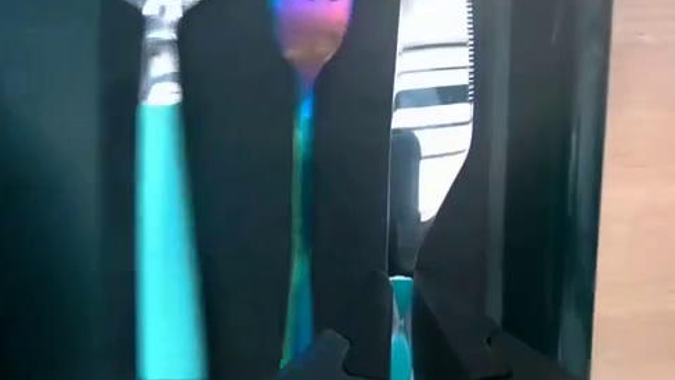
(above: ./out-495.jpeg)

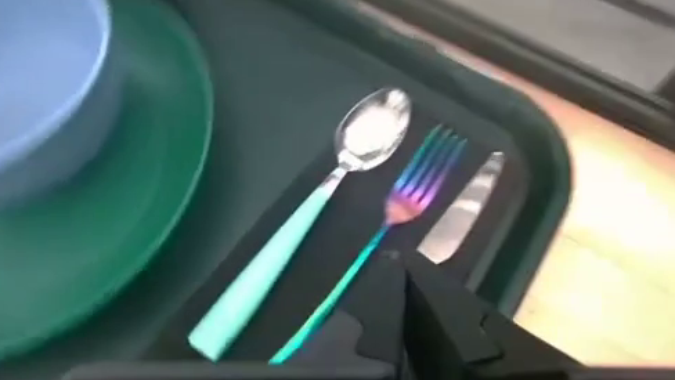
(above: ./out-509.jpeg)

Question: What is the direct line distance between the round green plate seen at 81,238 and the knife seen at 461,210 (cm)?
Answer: 23.8 cm

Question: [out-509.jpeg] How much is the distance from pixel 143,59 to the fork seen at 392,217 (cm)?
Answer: 20.5 cm

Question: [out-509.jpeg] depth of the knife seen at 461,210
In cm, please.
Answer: 28.8 cm

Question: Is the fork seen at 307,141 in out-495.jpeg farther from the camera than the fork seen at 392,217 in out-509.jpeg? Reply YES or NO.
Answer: NO

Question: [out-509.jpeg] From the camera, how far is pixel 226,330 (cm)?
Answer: 24.3 cm

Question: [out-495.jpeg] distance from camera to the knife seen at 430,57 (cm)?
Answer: 14.0 cm

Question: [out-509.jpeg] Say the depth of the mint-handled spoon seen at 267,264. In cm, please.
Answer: 26.0 cm

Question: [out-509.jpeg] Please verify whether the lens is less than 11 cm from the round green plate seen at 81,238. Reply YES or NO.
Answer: NO

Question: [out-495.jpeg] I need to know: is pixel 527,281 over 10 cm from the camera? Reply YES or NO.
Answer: YES

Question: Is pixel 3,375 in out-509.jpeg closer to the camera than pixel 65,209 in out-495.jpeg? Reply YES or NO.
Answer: NO

